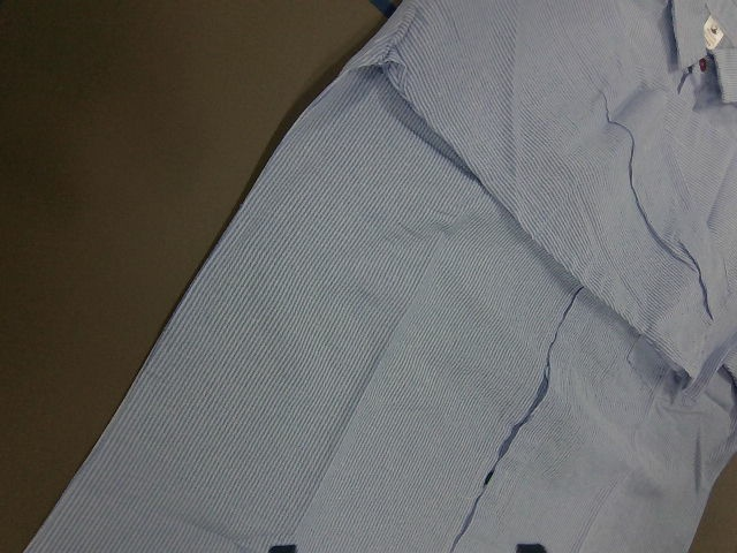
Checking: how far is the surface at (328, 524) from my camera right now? 35.2 centimeters
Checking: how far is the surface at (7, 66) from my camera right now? 25.7 centimeters
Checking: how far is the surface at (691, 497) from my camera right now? 52.9 centimeters
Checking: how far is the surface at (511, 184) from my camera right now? 38.7 centimeters
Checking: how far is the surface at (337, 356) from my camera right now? 34.7 centimeters
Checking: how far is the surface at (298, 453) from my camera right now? 33.9 centimeters
